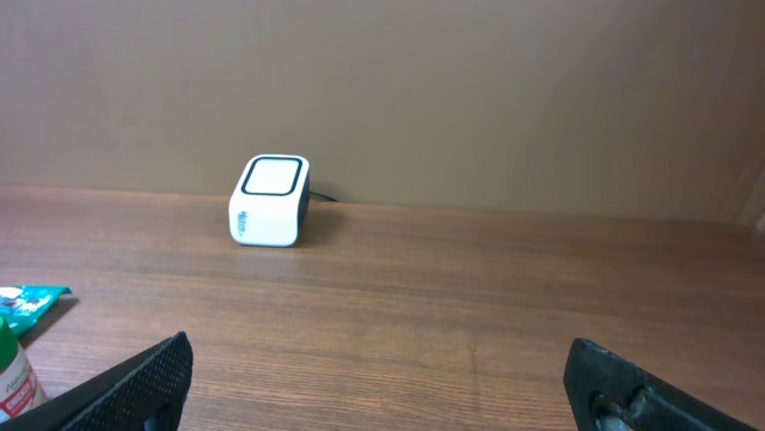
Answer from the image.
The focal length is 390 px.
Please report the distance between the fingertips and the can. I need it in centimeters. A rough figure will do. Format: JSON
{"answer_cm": 28}
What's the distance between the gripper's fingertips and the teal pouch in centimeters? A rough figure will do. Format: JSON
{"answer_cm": 44}
